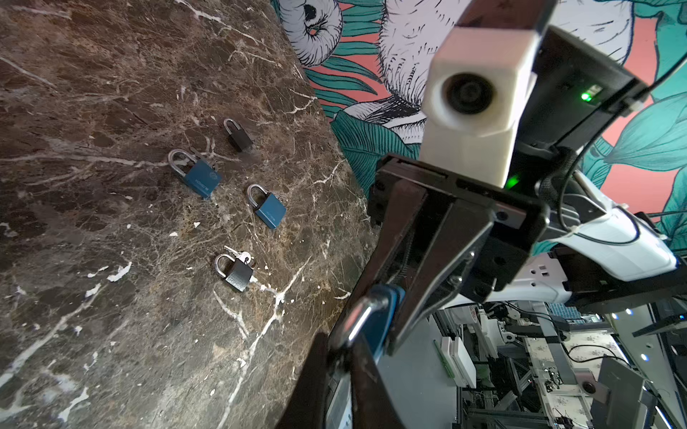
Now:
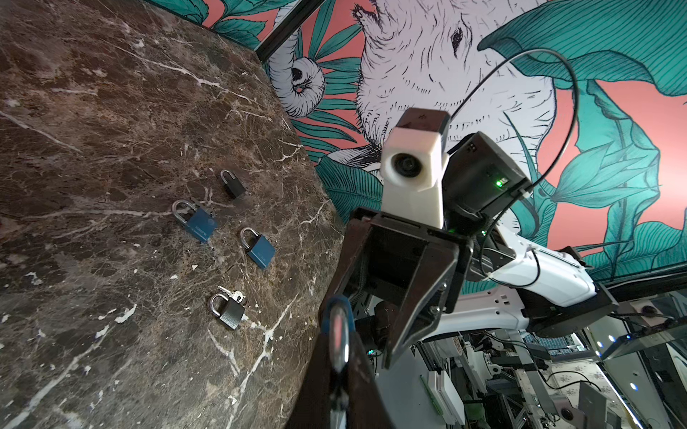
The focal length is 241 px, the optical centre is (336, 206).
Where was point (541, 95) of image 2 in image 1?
[613, 27]
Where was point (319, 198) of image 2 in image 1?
[334, 156]
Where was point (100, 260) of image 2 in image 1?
[85, 212]
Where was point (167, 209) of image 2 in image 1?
[163, 159]
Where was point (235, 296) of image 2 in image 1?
[243, 257]
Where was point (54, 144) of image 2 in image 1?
[21, 75]
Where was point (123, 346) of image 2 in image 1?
[119, 306]
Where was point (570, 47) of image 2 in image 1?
out of view
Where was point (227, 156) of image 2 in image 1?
[231, 104]
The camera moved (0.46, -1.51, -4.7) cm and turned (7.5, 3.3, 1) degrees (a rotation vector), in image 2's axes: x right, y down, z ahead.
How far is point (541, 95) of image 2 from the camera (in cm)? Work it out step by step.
Match in image 1: (613, 27)
Lens distortion: small, but non-square pixels can throw off triangulation
Depth by eye ≈ 56.1 cm
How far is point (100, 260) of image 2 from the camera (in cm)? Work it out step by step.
Match in image 1: (85, 212)
Lens distortion: small
Without the rotation = (85, 212) rotated by (-7.5, -3.3, -1) degrees = (51, 250)
Shift in x = 51 − 100 = -49 px
Pixels from centre = 51 − 336 = -285 px
Depth = (focal length × move right − pixels from centre × move ahead) / shift = (241 × 0.46 − (-285) × (-4.7)) / (-49) = (110.86 − 1339.5) / (-49) = -1228.64 / (-49) = 25.1 cm
